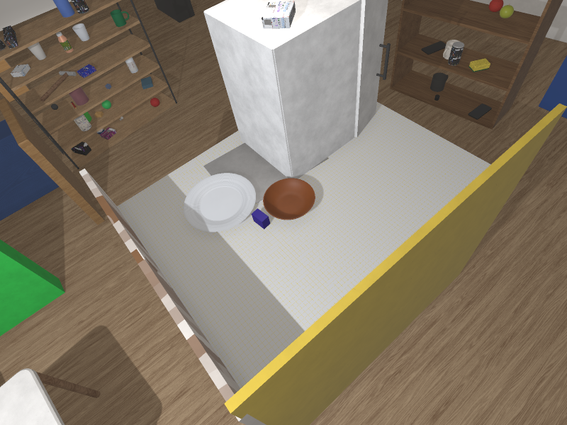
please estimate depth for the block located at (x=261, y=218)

Estimated at 1.13 m.

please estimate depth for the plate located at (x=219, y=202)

Estimated at 1.24 m.

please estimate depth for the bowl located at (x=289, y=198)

Estimated at 1.21 m.

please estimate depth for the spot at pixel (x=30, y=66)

Estimated at 2.11 m.

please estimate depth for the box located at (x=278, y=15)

Estimated at 0.89 m.

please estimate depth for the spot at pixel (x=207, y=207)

Estimated at 1.23 m.

